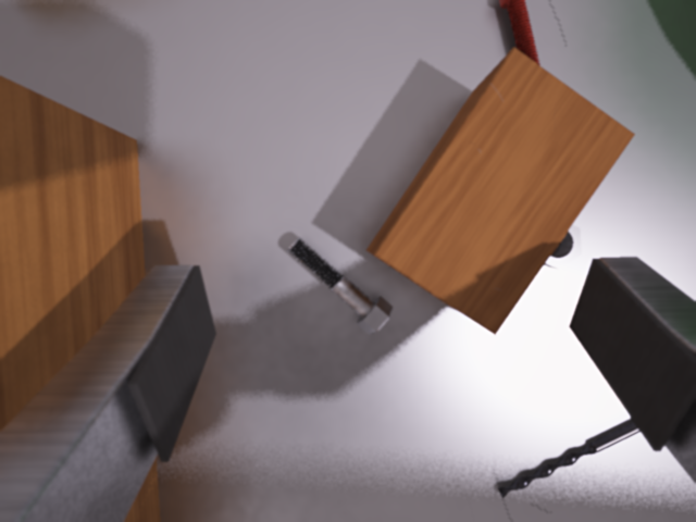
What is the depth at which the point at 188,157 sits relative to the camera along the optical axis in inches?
4.73

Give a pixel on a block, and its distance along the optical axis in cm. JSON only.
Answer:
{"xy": [500, 190], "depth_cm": 9.4}

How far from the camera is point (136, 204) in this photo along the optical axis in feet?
0.39

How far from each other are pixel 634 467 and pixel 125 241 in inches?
6.47

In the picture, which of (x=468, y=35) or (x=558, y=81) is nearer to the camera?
(x=558, y=81)

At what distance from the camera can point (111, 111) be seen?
11.9cm

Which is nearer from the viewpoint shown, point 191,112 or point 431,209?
point 431,209

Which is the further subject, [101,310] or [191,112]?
[191,112]

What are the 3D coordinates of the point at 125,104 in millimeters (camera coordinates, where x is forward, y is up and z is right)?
(119, 45, -63)

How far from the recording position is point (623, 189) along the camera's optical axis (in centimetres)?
12.4

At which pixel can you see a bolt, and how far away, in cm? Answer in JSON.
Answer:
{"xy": [345, 289], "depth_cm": 11.6}

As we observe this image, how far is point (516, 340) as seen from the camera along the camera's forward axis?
12.6 cm

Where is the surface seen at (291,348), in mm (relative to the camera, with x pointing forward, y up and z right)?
(124, -26, -17)

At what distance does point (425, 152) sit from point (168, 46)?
7.9 centimetres

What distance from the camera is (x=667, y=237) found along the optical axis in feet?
0.41

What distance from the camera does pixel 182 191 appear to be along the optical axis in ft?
0.40

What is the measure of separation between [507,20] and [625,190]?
0.06 meters

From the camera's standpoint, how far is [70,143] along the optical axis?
8.9 cm

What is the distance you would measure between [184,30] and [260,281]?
7.4 cm
